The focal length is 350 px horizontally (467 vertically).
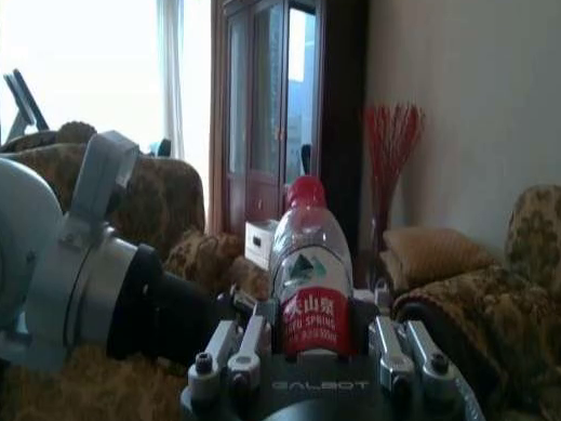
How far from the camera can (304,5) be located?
2457 millimetres

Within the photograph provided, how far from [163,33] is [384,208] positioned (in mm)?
2597

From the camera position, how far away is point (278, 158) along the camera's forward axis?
2787 mm

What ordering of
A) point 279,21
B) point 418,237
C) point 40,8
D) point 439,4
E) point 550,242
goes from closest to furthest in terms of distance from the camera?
point 550,242, point 418,237, point 439,4, point 279,21, point 40,8

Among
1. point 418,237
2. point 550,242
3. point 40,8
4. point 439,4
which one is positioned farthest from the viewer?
point 40,8

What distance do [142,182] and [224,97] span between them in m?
2.17

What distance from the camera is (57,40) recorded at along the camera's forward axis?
3.25 m

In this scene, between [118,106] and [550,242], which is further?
[118,106]

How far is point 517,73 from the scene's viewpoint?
174.6 cm

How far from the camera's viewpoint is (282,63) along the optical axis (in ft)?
8.75

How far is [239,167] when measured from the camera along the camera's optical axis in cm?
335.8

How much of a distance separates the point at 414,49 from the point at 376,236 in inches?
37.09

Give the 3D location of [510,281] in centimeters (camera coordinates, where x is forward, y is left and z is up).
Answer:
(138.4, -92.6, -21.5)

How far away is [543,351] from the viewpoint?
1096 mm

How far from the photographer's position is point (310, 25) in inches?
95.10

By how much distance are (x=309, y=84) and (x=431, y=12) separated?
33.35 inches

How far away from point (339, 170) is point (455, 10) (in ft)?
3.38

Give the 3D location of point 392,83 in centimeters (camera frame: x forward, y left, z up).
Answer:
(237.5, -77.3, 65.4)

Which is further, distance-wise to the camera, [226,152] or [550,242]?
[226,152]

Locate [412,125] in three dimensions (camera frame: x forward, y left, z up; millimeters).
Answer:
(2198, -838, 409)

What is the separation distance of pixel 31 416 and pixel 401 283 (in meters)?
1.45

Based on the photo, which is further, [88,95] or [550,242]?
[88,95]

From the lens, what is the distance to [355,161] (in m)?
2.59
